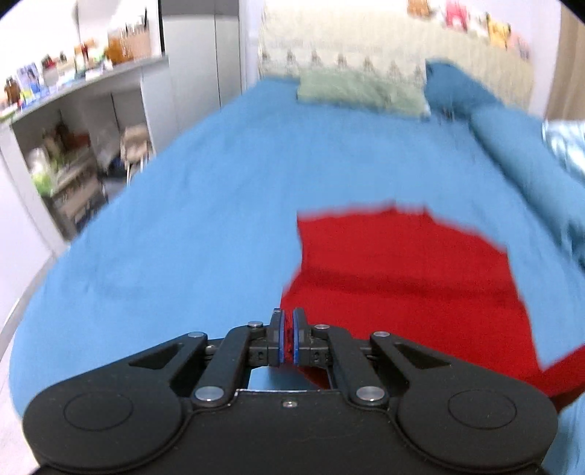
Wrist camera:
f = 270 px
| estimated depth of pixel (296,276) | 0.419 m |
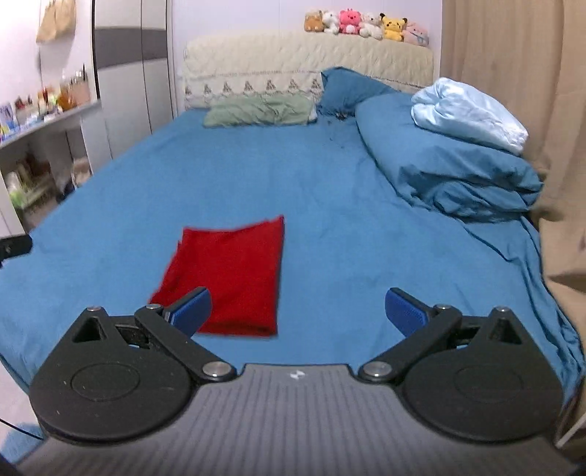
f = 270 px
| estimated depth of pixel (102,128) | 1.007 m |
